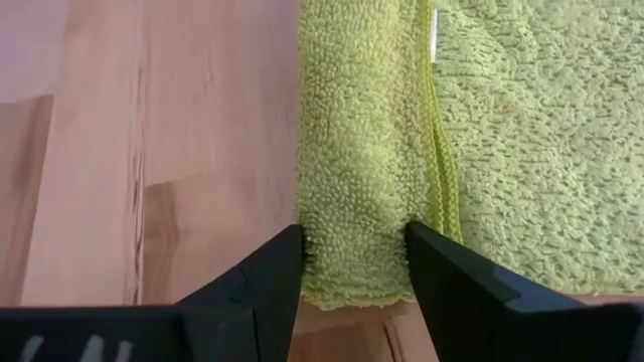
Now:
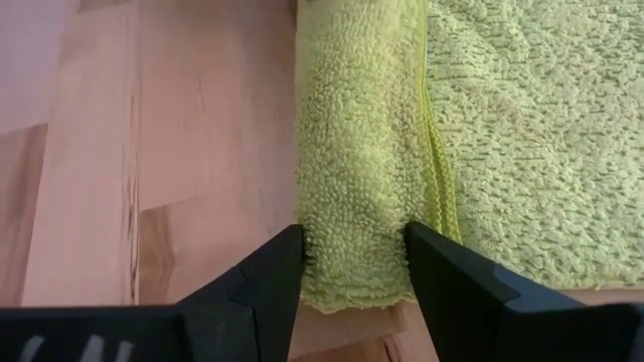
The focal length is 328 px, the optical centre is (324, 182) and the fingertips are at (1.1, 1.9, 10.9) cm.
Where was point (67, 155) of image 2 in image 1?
[72, 127]
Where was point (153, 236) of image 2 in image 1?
[158, 212]
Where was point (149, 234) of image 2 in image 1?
[154, 210]
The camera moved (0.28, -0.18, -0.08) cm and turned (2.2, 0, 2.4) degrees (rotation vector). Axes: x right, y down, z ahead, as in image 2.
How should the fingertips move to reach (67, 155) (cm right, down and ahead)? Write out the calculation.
In image 1: (72, 127)
Lens distortion: small
Without the rotation = (72, 127) rotated by (-2.2, 0, -2.4) degrees = (71, 150)
Disparity in y = 150 - 155 = -5 px, too small to triangulate
Estimated depth ≈ 13.5 cm
Right of the camera = (x - centre x) * depth / focal length = (67 - 324) * 13.5 / 328 = -10.6 cm
Down from the camera = (y - centre y) * depth / focal length = (155 - 182) * 13.5 / 328 = -1.1 cm
From the fingertips = (right, down, depth) - fingertips = (-10.6, -1.1, 13.5) - (1.1, 1.9, 10.9) = (-11.7, -3.0, 2.6) cm
If I closed now, would that point be between the fingertips? no
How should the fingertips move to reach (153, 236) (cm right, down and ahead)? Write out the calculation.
In image 1: (158, 212)
Lens distortion: small
Without the rotation = (158, 212) rotated by (-2.2, 0, -2.4) degrees = (159, 232)
Disparity in x = 159 - 153 = 6 px, too small to triangulate
Estimated depth ≈ 11.8 cm
Right of the camera = (x - centre x) * depth / focal length = (153 - 324) * 11.8 / 328 = -6.2 cm
Down from the camera = (y - centre y) * depth / focal length = (236 - 182) * 11.8 / 328 = 1.9 cm
From the fingertips = (right, down, depth) - fingertips = (-6.2, 1.9, 11.8) - (1.1, 1.9, 10.9) = (-7.3, 0.0, 0.9) cm
If I closed now, would that point be between the fingertips? no
